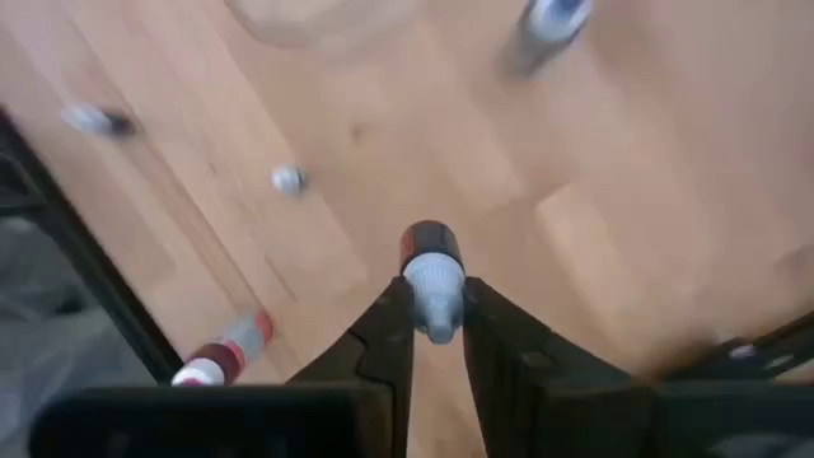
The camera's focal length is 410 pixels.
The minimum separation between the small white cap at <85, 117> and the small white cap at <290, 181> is 127 millimeters.
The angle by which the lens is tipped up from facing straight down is 9 deg.
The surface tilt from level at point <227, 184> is 0 deg.
